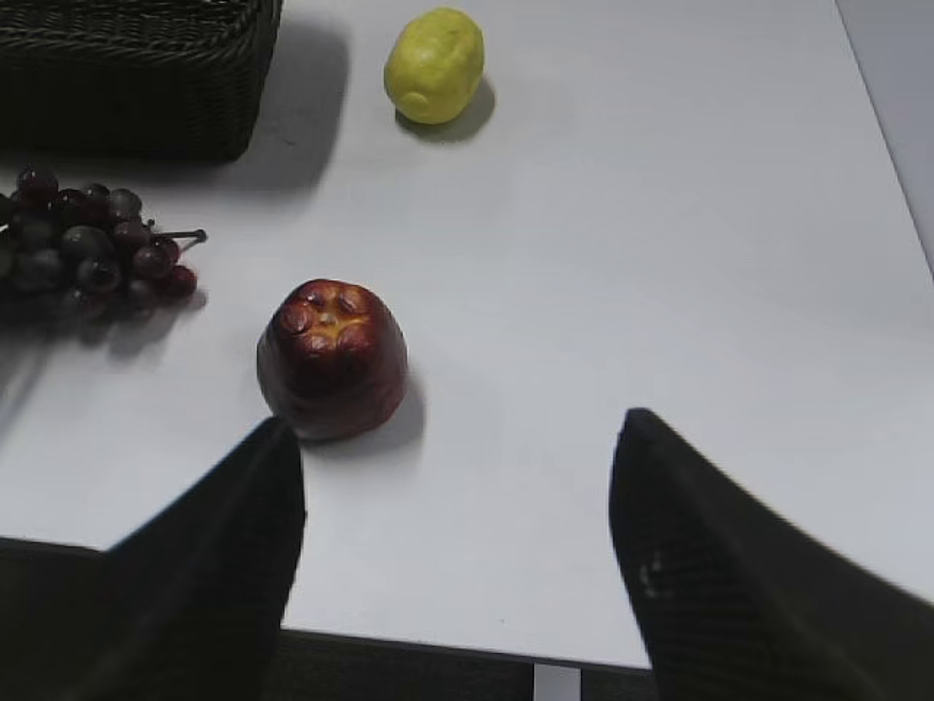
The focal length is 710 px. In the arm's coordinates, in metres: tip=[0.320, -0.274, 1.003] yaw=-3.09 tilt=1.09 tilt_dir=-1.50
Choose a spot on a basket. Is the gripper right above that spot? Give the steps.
Basket: at (133, 75)
Where the gripper would land: below the image
Offset right in the image ≈ -0.190 m
Offset up in the image ≈ 0.324 m
Image right, in the arm's axes = (cos(yaw), sin(yaw)) = (cos(-3.09), sin(-3.09)) = (-0.999, -0.052)
Image up, in the arm's axes = (-sin(yaw), cos(yaw)) = (0.052, -0.999)
Move = offset right · image right + offset up · image up = -0.190 · (-0.999, -0.052) + 0.324 · (0.052, -0.999) = (0.207, -0.314) m
Target = tip + move = (0.320, -0.274) + (0.207, -0.314) = (0.527, -0.588) m
Distance to move = √(0.207² + (-0.314)²) = 0.376 m
Lined up (within 0.02 m)? 0.376 ≥ 0.02, so no
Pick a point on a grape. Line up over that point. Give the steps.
Grape: at (88, 250)
Where the gripper would land: below the image
Offset right in the image ≈ -0.198 m
Offset up in the image ≈ 0.217 m
Image right, in the arm's axes = (cos(yaw), sin(yaw)) = (cos(-3.09), sin(-3.09)) = (-0.999, -0.052)
Image up, in the arm's axes = (-sin(yaw), cos(yaw)) = (0.052, -0.999)
Move = offset right · image right + offset up · image up = -0.198 · (-0.999, -0.052) + 0.217 · (0.052, -0.999) = (0.209, -0.206) m
Target = tip + move = (0.320, -0.274) + (0.209, -0.206) = (0.529, -0.480) m
Distance to move = √(0.209² + (-0.206)²) = 0.293 m
Lined up before moving (within 0.02 m)? 0.293 ≥ 0.02, so no
